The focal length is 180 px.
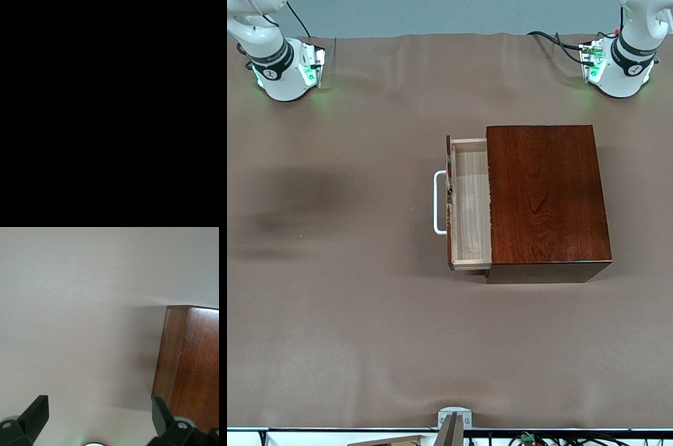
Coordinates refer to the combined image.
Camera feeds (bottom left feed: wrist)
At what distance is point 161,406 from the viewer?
130 mm

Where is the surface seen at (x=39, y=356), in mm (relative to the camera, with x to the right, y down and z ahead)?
(-266, 77, 673)

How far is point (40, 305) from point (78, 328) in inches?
6.36

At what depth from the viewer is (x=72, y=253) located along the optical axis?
0.603 m

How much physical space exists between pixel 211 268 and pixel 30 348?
2.289 feet

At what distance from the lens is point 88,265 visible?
0.606 metres

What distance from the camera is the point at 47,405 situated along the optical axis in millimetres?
152

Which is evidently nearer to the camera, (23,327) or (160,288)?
(160,288)

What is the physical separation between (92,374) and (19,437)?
0.592 metres

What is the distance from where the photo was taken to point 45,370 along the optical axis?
681mm

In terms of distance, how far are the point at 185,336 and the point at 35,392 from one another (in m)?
0.598

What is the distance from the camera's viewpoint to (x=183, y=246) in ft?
1.886

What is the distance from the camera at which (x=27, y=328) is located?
658 mm

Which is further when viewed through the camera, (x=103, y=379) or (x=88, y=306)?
(x=103, y=379)

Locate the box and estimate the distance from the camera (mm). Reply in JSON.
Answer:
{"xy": [210, 373], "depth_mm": 424}

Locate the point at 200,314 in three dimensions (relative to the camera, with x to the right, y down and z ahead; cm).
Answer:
(21.0, -5.1, 40.3)

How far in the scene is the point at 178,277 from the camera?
0.592 metres

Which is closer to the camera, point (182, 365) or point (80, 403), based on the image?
point (182, 365)
